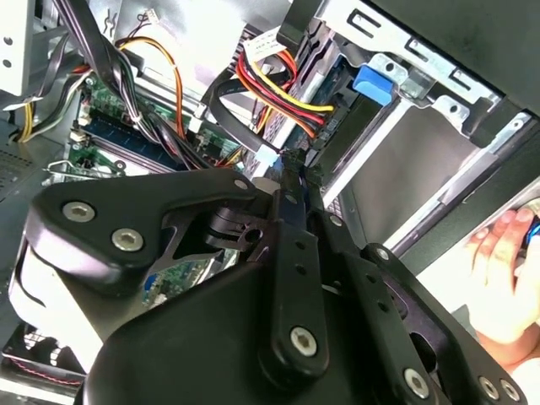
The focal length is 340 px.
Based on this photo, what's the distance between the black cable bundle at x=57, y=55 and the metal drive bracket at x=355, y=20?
0.185 m

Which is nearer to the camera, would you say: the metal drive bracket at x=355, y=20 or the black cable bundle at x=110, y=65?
The metal drive bracket

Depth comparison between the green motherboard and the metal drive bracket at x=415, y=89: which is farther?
The green motherboard

